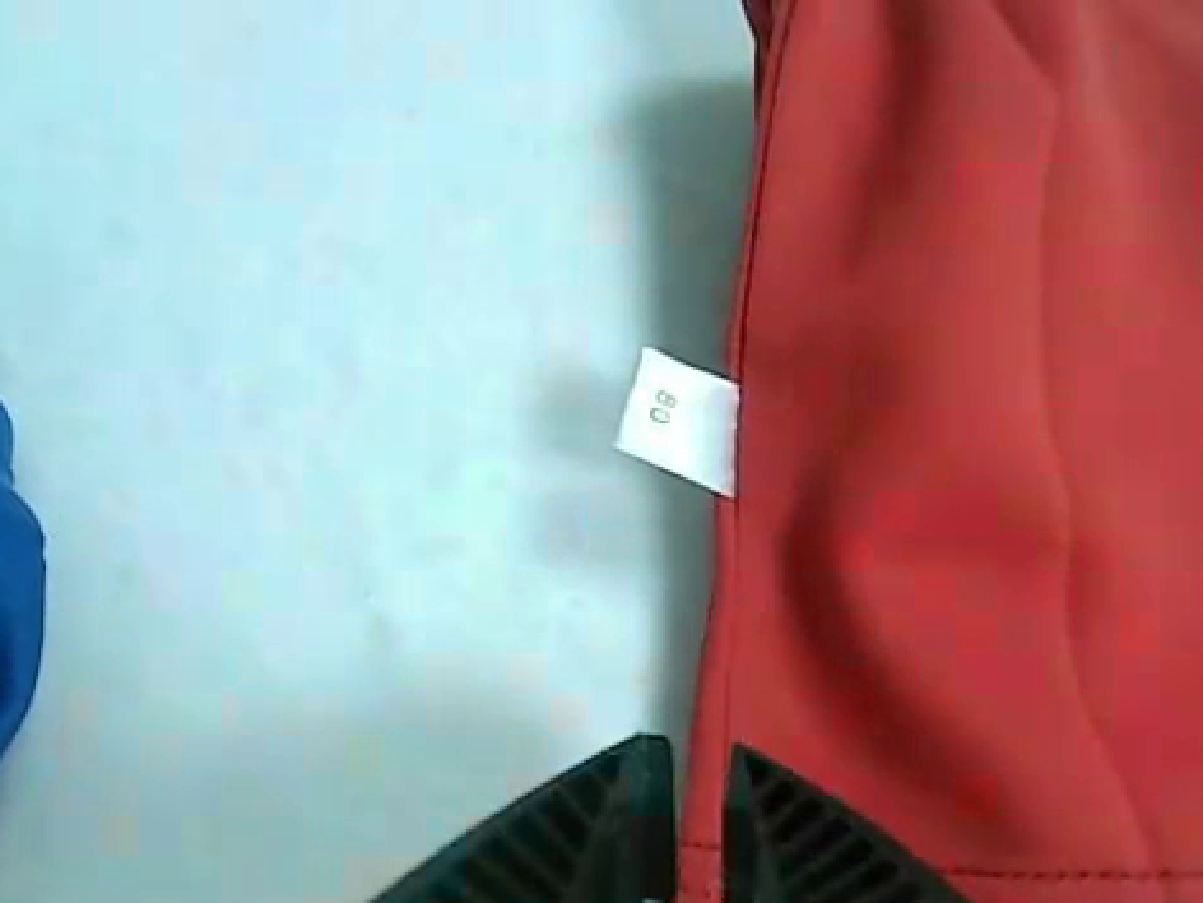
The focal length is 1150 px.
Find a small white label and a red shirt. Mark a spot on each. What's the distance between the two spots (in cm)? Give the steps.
Small white label: at (676, 422), depth ~ 14.9 cm
Red shirt: at (1122, 508), depth ~ 16.1 cm
Offset across the image ~ 6.3 cm
Depth offset = 16.1 - 14.9 = 1.2 cm
Total distance = sqrt(offset across the image**2 + depth offset**2) = sqrt(6.3**2 + 1.2**2) = 6.4 cm
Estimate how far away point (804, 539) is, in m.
0.152
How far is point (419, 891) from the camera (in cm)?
10.2
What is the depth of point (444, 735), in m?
0.153
